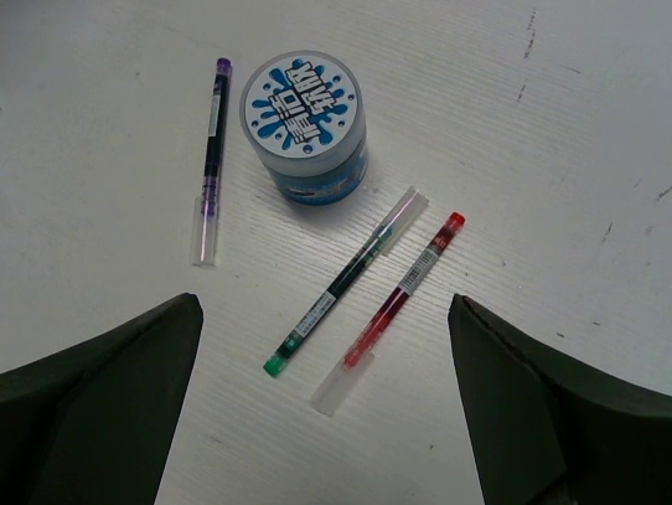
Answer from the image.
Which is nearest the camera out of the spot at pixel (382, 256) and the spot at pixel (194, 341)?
The spot at pixel (194, 341).
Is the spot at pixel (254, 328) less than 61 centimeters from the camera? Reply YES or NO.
YES.
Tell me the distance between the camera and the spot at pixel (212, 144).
Approximately 31.7 centimeters.
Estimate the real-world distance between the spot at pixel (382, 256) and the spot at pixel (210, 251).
Approximately 10.8 centimeters.
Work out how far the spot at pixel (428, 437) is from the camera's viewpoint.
Approximately 27.4 centimeters.
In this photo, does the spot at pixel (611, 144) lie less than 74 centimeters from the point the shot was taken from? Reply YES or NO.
YES.
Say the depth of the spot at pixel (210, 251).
Approximately 30.7 centimeters.
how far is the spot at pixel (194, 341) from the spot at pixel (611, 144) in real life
Approximately 28.3 centimeters.
